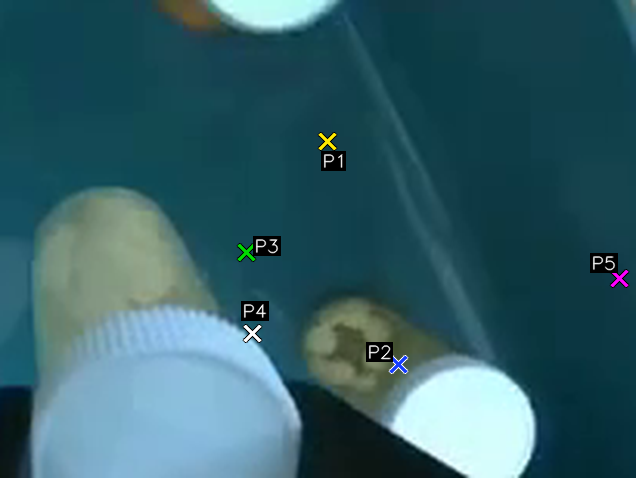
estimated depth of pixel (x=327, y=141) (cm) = 23
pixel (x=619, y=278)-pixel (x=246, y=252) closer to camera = pixel (x=619, y=278)
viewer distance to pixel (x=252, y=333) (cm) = 23
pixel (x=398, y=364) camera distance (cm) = 23
